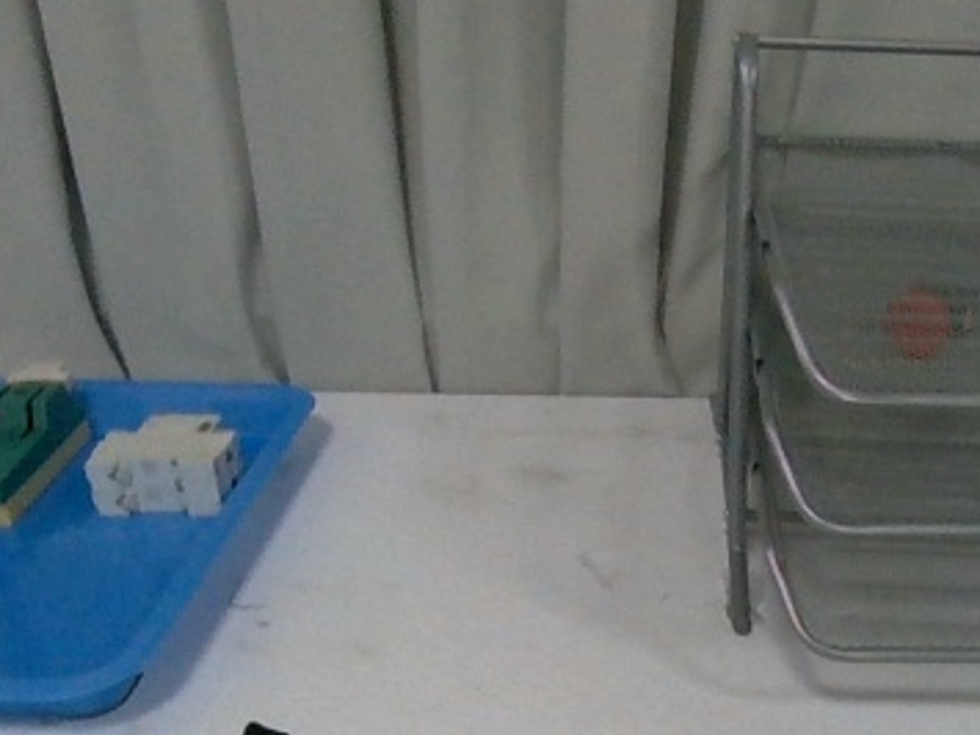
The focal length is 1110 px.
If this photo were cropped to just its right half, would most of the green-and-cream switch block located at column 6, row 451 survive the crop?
no
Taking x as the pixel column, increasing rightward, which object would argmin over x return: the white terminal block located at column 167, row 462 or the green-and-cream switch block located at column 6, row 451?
the green-and-cream switch block
